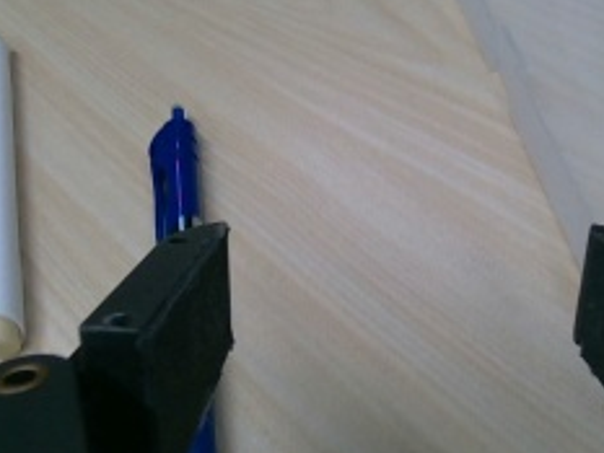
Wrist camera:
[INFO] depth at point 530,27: 22 cm
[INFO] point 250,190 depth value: 19 cm
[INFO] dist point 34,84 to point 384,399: 19 cm
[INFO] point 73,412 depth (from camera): 6 cm
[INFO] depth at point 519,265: 16 cm
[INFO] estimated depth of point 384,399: 15 cm
